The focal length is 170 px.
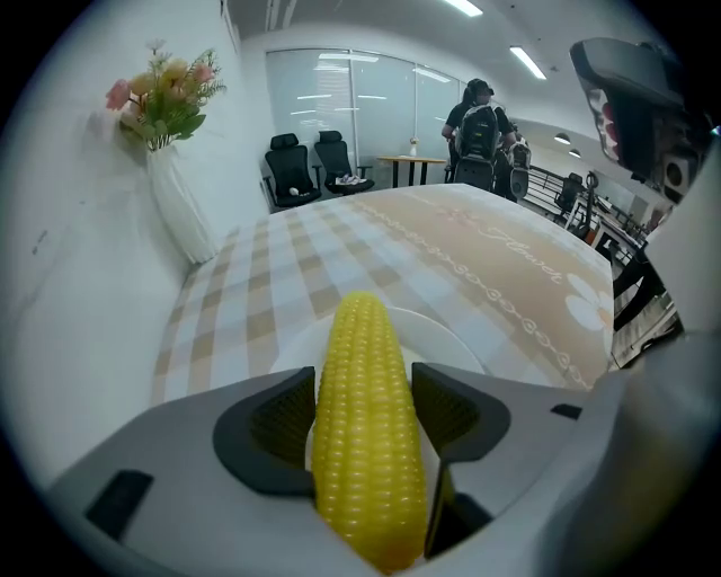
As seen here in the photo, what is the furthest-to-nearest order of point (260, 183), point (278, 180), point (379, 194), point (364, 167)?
point (364, 167) > point (278, 180) > point (260, 183) > point (379, 194)

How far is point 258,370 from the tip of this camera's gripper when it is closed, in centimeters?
9.6

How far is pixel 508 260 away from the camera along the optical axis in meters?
0.196

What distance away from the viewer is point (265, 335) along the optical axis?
0.149m

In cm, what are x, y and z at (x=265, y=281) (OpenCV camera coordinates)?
(-12.3, -0.8, 20.6)

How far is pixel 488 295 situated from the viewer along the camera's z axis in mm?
157

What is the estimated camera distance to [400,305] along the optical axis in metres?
0.162

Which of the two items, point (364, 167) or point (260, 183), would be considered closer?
point (260, 183)

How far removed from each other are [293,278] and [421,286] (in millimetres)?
152

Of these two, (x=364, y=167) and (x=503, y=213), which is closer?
(x=503, y=213)

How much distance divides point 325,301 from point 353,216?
0.219 meters

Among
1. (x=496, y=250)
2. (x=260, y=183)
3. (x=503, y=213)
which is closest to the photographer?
(x=496, y=250)

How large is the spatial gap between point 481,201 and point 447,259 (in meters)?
0.357

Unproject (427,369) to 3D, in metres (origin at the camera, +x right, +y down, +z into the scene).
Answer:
(0.035, 0.041, 0.078)

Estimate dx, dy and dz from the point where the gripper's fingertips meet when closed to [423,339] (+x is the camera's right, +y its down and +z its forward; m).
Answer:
(0.043, -0.011, 0.019)

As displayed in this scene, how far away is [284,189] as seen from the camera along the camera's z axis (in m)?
1.772

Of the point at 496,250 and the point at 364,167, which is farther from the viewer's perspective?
the point at 364,167

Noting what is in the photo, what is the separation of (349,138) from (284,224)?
2457 mm

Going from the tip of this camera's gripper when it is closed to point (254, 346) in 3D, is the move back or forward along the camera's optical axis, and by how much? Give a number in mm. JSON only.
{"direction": "forward", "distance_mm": 30}

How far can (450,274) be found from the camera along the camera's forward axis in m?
0.186

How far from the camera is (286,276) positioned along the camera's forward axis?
0.683 feet

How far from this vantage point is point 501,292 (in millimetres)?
158

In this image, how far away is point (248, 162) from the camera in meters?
1.004

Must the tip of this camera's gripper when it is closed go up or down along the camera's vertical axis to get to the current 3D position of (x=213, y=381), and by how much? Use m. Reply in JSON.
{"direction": "down", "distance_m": 0.032}

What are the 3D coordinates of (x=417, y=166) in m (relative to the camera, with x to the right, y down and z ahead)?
(0.867, -1.817, 2.153)

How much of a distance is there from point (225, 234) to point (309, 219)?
0.210 m

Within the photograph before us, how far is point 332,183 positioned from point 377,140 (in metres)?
1.023
